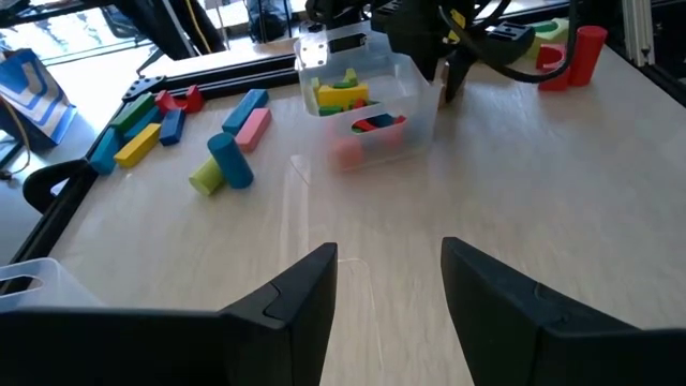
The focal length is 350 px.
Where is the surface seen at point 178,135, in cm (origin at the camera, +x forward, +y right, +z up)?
(48.6, -23.6, 8.6)

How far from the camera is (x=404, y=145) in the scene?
1.239ft

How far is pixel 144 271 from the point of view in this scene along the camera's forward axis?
346mm

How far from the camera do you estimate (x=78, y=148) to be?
85.13 inches

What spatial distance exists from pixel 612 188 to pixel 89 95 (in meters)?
3.27

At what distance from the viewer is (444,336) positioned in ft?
0.85

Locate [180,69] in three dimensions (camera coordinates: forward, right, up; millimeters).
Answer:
(619, -298, 229)

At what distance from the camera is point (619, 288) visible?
0.850 ft

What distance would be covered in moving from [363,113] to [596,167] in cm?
23.5

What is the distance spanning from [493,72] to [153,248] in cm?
47.7

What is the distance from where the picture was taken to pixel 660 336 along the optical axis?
0.04 metres

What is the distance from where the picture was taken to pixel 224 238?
357mm

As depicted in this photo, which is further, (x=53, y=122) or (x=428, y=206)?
(x=53, y=122)

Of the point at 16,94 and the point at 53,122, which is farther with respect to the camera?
the point at 53,122

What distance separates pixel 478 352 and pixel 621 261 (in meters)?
0.27

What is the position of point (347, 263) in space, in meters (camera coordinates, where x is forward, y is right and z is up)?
(0.313, 0.001, -0.060)

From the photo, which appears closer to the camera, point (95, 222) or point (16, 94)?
point (95, 222)

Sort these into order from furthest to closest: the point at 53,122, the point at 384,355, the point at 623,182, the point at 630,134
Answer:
1. the point at 53,122
2. the point at 630,134
3. the point at 623,182
4. the point at 384,355

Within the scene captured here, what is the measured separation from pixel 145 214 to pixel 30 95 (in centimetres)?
258.5

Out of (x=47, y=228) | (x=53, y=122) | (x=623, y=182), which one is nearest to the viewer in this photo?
(x=623, y=182)

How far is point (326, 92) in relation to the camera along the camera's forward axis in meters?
0.42

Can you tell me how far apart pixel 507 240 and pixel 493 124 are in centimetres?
16.2

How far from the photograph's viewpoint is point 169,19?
1839 millimetres
